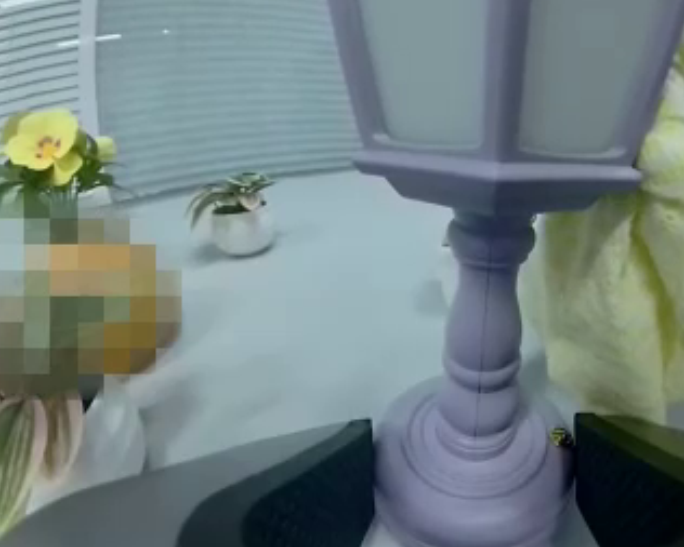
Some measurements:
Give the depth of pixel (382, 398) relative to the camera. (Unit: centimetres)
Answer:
15.0 centimetres.
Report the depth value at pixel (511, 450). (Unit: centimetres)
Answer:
7.5 centimetres.
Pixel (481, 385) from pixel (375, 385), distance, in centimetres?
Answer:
9.4 centimetres.
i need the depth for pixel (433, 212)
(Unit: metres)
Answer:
0.420 metres.
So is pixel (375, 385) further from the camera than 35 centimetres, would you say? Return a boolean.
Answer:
False
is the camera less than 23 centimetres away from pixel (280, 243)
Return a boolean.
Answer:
False
